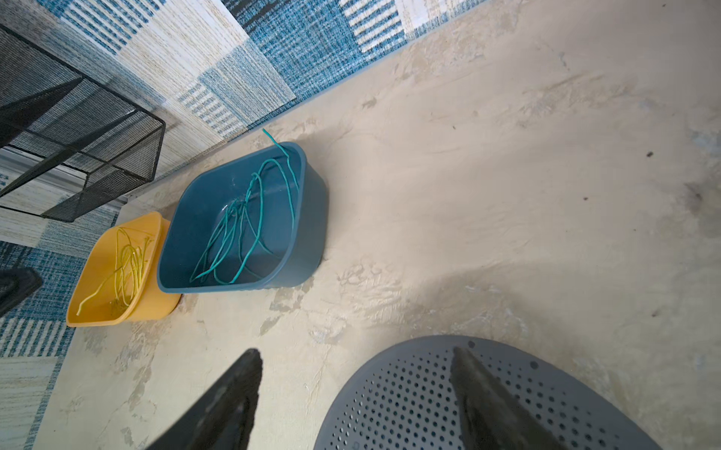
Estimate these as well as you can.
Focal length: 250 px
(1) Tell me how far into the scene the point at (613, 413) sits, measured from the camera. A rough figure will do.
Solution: approx. 5 inches
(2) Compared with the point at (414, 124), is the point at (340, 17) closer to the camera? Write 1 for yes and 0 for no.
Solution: 0
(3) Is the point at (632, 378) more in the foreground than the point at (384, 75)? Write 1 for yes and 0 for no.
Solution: 1
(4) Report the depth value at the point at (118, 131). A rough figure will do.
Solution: approx. 19 inches
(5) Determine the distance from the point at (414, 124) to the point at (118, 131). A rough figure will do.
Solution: approx. 22 inches
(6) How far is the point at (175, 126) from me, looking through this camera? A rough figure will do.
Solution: approx. 20 inches
